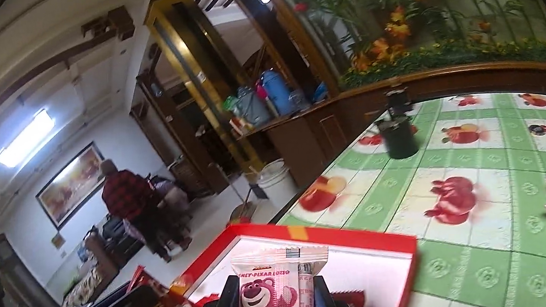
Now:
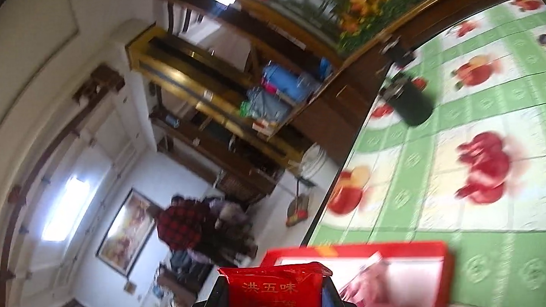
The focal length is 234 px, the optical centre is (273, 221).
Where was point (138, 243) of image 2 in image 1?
[79, 199]
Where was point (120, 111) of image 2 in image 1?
[114, 61]
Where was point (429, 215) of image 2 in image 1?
[398, 224]
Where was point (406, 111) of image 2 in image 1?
[394, 144]
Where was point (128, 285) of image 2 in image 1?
[57, 238]
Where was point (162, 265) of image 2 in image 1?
[94, 228]
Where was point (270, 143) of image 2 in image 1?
[239, 143]
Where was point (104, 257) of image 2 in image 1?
[43, 201]
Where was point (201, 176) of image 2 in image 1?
[159, 154]
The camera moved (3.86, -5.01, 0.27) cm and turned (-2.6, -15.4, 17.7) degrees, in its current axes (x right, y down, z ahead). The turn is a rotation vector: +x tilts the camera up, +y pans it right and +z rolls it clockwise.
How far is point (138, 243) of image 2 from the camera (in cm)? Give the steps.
Same point in image 1: (79, 199)
Lens distortion: too large to triangulate
Depth ≈ 467.5 cm
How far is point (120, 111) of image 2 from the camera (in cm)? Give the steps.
Same point in image 1: (114, 61)
Lens distortion: too large to triangulate
Depth ≈ 284.2 cm
